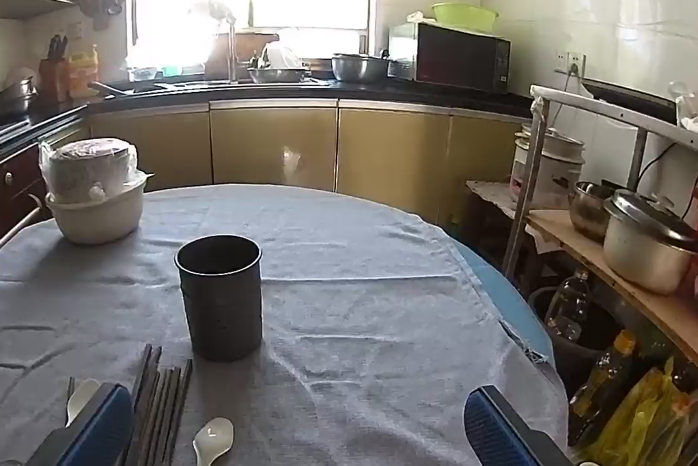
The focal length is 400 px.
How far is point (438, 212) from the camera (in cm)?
148.3
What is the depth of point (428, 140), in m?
1.339
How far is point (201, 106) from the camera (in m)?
1.212
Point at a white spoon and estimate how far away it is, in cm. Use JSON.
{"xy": [214, 440], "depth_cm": 30.3}
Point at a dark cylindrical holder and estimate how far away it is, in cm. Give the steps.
Position in the image: (239, 307)
Edges: (218, 235), (220, 361)
Size in pixels = sqrt((220 - 218)^2 + (361 - 235)^2) = 126 px
Physical size ≈ 12.6 cm
Distance = focal length * physical size / size in pixels = 400 * 12.6 / 126 = 40.0 cm
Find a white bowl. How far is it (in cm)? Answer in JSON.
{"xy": [98, 222], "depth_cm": 57.8}
